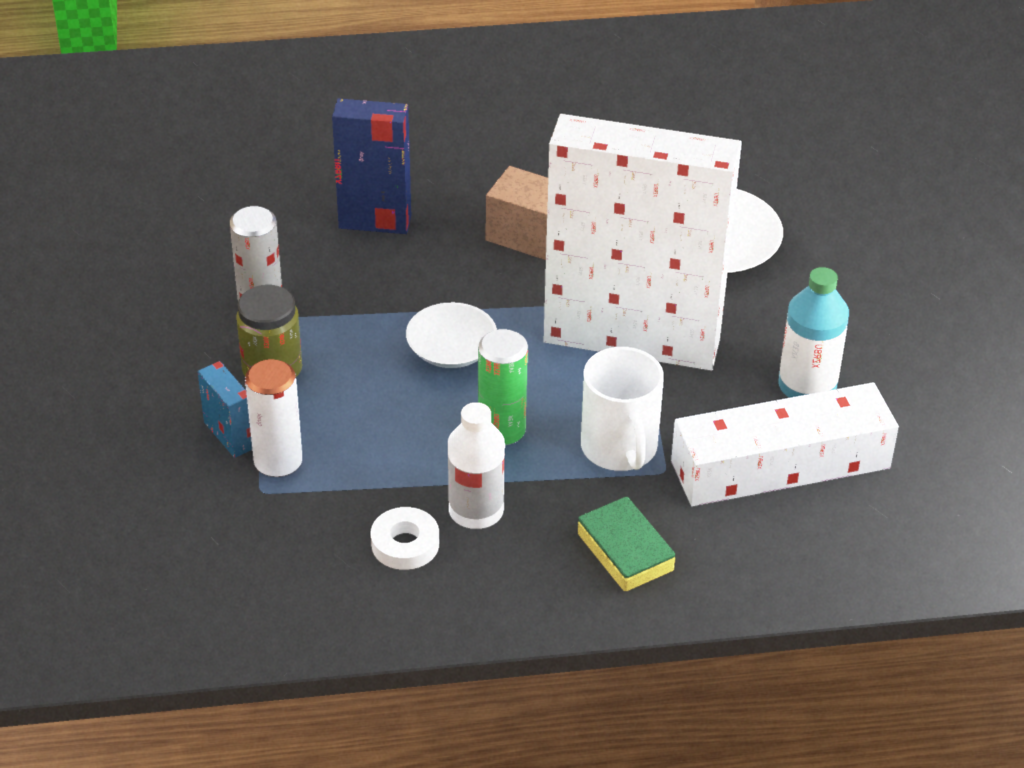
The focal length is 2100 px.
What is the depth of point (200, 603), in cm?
217.0
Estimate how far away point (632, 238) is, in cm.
232.0
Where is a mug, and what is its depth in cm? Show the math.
Pixel: (626, 420)
Opposite edges: (617, 470), (625, 347)
Span in pixels = sqrt((625 - 617)^2 + (470 - 347)^2) = 123 px
Physical span ≈ 13.5 cm
Distance = focal length * physical span / span in pixels = 2100 * 13.5 / 123 = 230.5 cm
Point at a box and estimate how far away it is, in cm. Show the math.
Pixel: (372, 165)
Opposite edges: (335, 167), (409, 164)
Span in pixels = sqrt((409 - 335)^2 + (167 - 164)^2) = 74 px
Physical span ≈ 9.1 cm
Distance = focal length * physical span / span in pixels = 2100 * 9.1 / 74 = 258.2 cm
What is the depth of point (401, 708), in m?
2.884
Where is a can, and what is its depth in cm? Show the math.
Pixel: (255, 248)
Opposite edges: (251, 207), (259, 285)
Span in pixels = sqrt((259 - 251)^2 + (285 - 207)^2) = 78 px
Physical span ≈ 9.1 cm
Distance = focal length * physical span / span in pixels = 2100 * 9.1 / 78 = 245.0 cm
